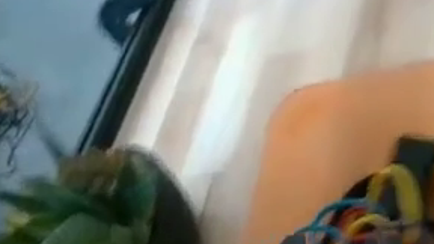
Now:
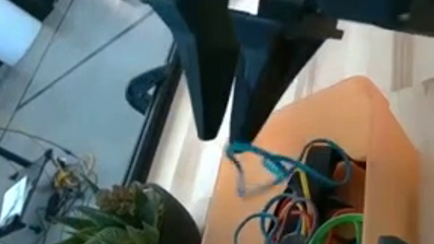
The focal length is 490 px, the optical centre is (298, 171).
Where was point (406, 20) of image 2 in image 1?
moved
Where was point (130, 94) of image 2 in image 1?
[104, 16]
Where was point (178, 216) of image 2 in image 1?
[175, 202]
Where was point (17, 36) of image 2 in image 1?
out of view
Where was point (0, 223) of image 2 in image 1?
out of view
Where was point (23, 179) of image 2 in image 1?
out of view
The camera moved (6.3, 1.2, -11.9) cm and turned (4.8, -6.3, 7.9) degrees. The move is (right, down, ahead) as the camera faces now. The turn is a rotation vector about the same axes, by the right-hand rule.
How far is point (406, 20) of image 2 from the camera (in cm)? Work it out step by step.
Same point in image 1: it moved, so can't triangulate
Estimated depth ≈ 17.8 cm
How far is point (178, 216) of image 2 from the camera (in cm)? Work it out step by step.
Same point in image 1: (175, 202)
Lens distortion: small
Without the rotation = (175, 202) rotated by (-4.8, 6.3, -7.9) degrees = (238, 255)
Parallax in x = 238 - 178 = 60 px
Pixels from centre = 238 - 298 = -60 px
Depth = (focal length × move right - pixels from centre × move ahead) / parallax = (490 × 6.3 - (-60) × (-11.9)) / 60 = (3087 - 714) / 60 = 2373 / 60 = 39.5 cm
